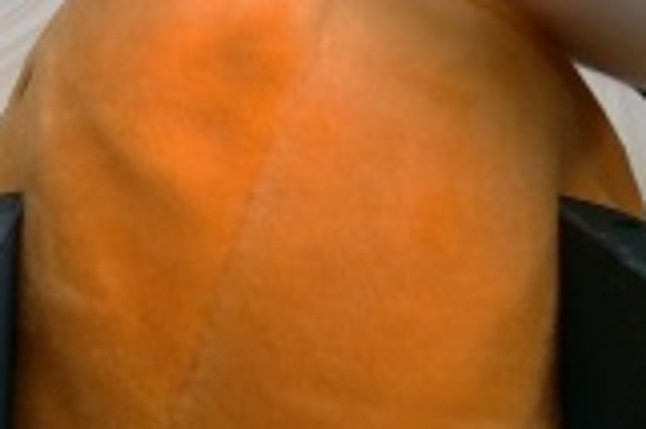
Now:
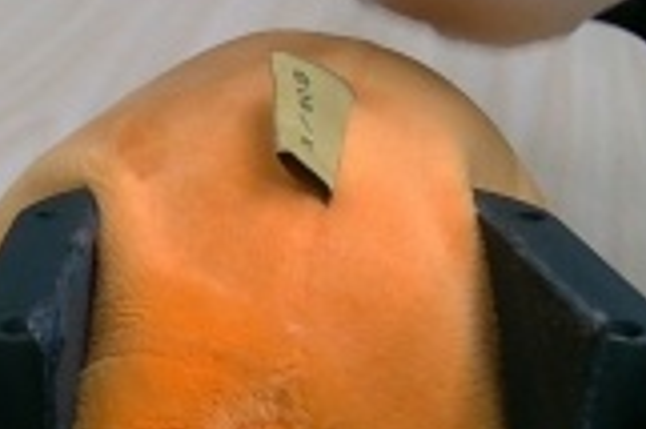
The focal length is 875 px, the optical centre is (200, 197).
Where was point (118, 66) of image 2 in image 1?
hidden
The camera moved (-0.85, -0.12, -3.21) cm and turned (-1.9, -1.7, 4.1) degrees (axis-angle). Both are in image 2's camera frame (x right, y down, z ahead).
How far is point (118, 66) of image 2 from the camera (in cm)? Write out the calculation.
Match in image 1: hidden, so can't triangulate
Estimated depth ≈ 36.0 cm
